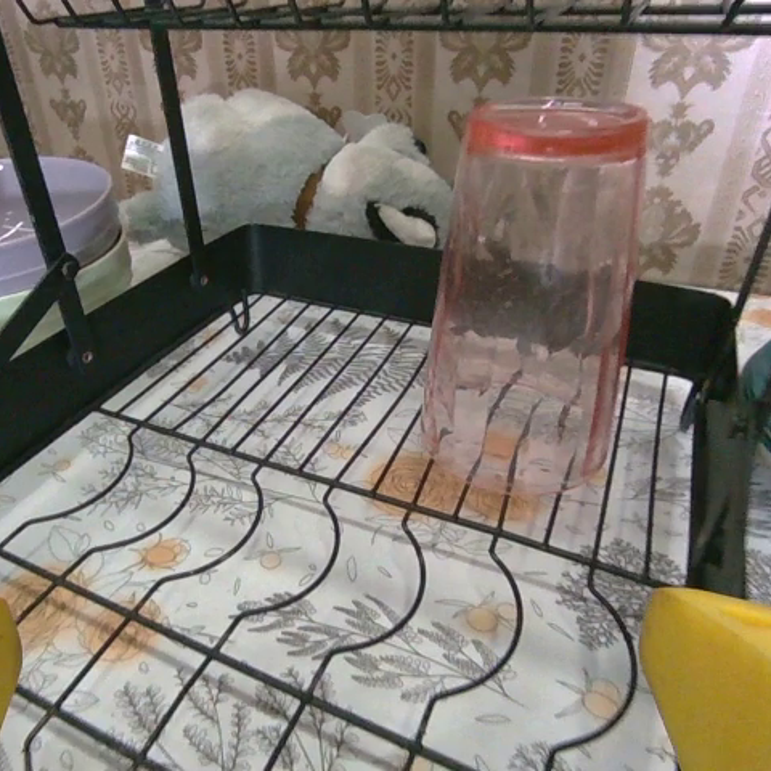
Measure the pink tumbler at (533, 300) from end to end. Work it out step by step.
Actual span ≈ 15.0 cm
Edge pixels: (507, 490), (562, 100)
Span in pixels = √((562 - 507)² + (490 - 100)²) = 394 px
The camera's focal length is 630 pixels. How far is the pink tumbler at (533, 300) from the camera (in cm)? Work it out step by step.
Depth = focal length × actual span / span in pixels = 630 × 15.0 / 394 = 24.0 cm
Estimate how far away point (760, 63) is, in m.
0.407
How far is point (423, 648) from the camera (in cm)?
23.2
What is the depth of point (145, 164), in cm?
47.3
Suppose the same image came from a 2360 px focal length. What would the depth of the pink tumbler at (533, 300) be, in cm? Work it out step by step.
Depth = focal length × actual span / span in pixels = 2360 × 15.0 / 394 = 89.8 cm
